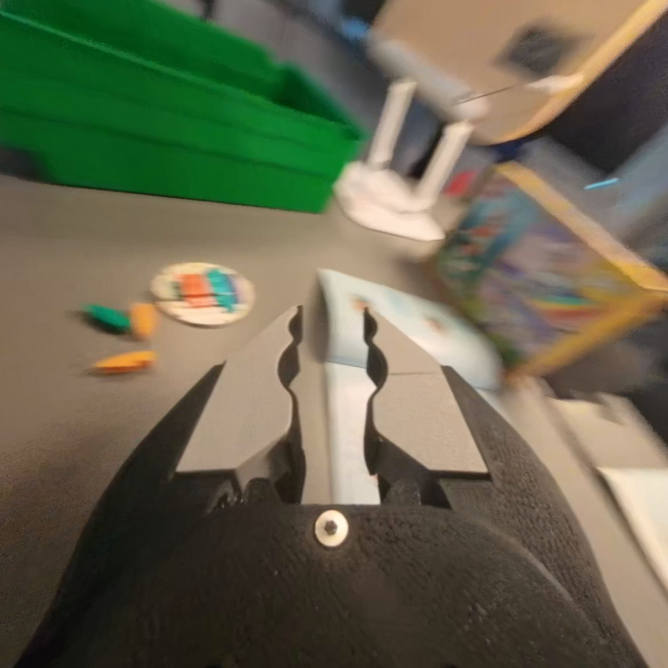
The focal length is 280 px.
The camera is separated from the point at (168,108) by 21.0 cm.
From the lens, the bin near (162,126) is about 21.8 cm away.
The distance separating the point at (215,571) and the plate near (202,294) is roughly 20.0 cm.
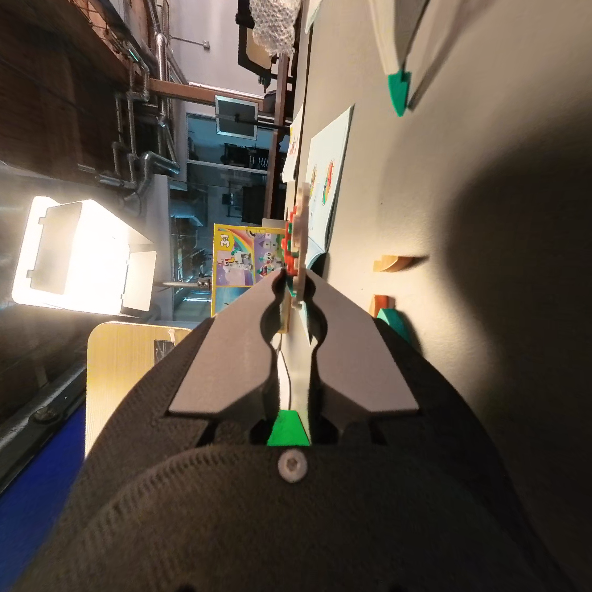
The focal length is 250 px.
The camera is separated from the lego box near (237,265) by 43.7 cm.
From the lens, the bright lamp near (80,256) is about 46.4 cm away.
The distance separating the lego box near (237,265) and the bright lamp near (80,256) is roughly 30.2 cm.
